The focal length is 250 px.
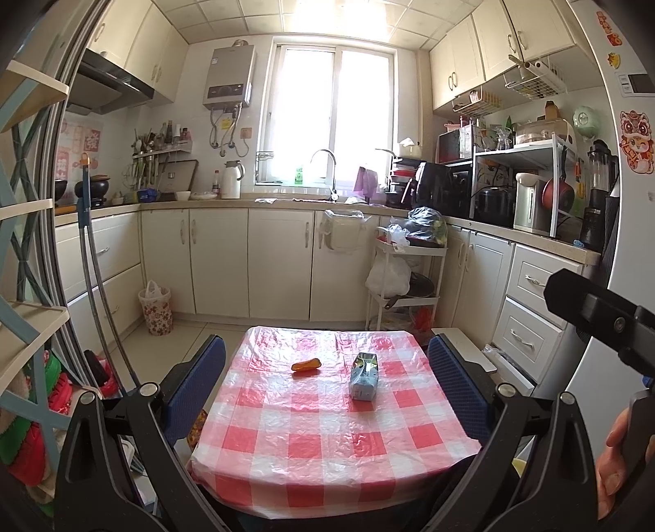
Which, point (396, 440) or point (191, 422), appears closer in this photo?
point (191, 422)

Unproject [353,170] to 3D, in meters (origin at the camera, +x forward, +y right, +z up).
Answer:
(1.883, 0.223, 0.748)

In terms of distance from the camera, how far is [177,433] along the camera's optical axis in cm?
6.2

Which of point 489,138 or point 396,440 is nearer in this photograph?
point 396,440

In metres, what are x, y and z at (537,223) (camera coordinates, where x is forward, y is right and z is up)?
(0.857, 0.995, 0.195)

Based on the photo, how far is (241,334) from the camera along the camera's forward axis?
1.420 meters

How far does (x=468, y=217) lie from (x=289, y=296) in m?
1.187

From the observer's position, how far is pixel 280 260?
55.82 inches

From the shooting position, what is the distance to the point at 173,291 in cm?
139.9

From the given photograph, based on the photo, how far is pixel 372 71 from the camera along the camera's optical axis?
1697 millimetres

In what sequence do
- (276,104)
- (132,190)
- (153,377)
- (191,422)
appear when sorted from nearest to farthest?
(191,422) → (153,377) → (132,190) → (276,104)

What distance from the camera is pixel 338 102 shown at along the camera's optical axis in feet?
5.791

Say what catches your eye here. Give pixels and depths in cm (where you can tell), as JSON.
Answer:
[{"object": "crumpled blue-grey carton", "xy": [363, 375], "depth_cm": 48.9}, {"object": "white trolley", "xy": [417, 301], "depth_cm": 126.6}, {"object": "mop", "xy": [84, 214]}, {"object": "orange wrapper", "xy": [306, 365], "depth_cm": 55.2}, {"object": "blue-framed shelf", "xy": [25, 287]}, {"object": "red-and-white checked cloth", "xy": [324, 442], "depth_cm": 35.3}]

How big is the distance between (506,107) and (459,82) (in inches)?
14.76

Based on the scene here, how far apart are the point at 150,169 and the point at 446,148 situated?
2.274m

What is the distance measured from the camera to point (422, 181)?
137.2cm

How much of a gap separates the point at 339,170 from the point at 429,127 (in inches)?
32.92

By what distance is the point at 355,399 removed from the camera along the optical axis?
18.40 inches
